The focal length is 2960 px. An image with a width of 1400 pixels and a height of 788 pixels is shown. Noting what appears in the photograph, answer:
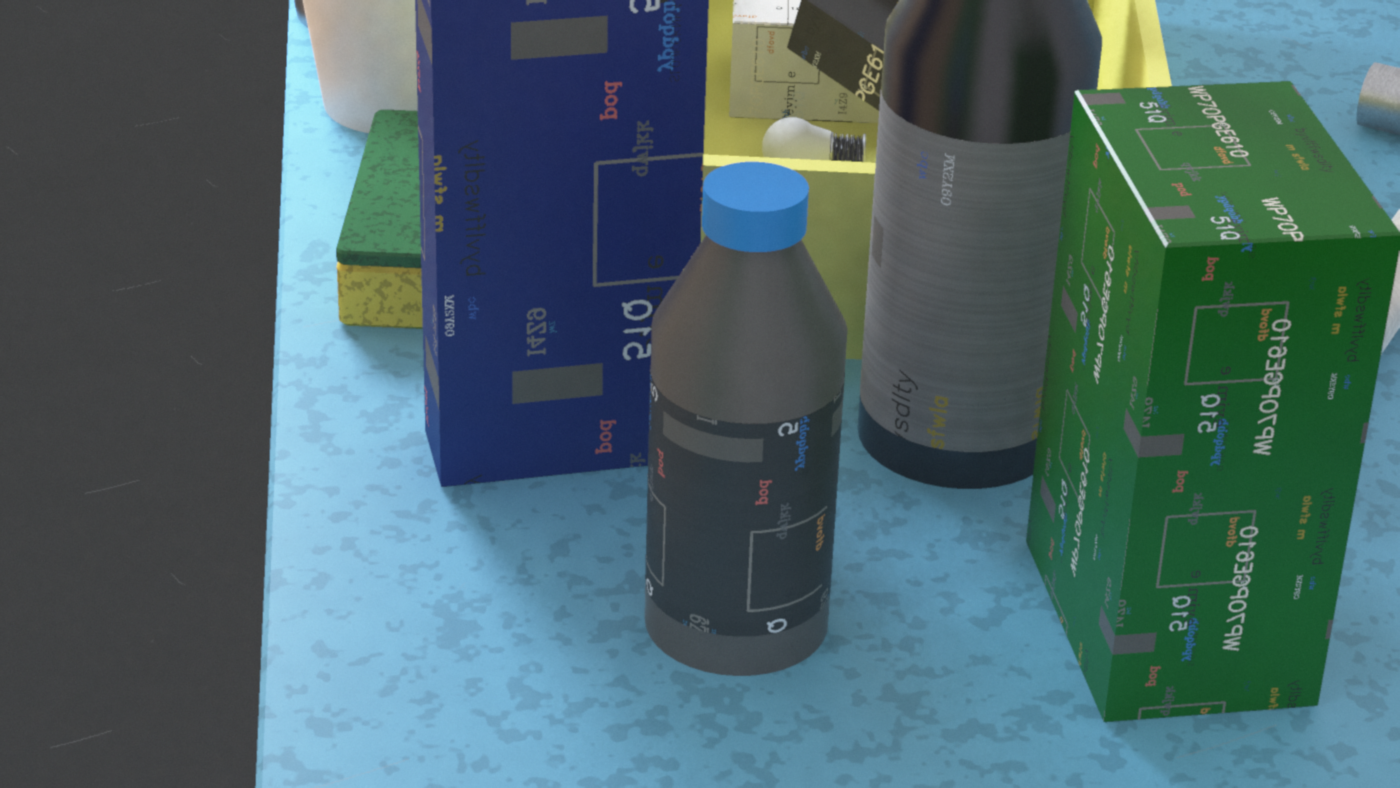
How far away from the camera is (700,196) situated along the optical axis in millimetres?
941

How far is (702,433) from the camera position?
85.4cm

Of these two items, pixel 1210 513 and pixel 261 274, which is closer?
pixel 1210 513

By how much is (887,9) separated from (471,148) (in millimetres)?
276

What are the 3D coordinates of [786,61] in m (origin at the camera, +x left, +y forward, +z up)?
(-0.035, 1.190, 0.134)

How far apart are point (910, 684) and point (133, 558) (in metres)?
1.354

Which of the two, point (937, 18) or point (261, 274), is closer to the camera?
point (937, 18)

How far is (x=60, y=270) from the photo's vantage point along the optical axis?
2512mm

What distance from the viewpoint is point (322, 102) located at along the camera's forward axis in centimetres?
121.2

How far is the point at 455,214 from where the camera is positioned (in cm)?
92.4

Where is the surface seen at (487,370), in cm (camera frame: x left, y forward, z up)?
(6.9, 95.7, 0.8)

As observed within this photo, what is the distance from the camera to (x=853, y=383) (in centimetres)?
104.1

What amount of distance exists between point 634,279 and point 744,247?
123mm

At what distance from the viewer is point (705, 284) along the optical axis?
0.843 metres

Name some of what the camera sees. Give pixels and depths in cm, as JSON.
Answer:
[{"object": "bulb", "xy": [810, 143], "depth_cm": 115.0}, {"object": "bottle", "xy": [744, 435], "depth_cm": 85.0}]

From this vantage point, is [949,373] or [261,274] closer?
[949,373]

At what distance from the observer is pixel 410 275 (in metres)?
1.049

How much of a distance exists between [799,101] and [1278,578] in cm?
39.9
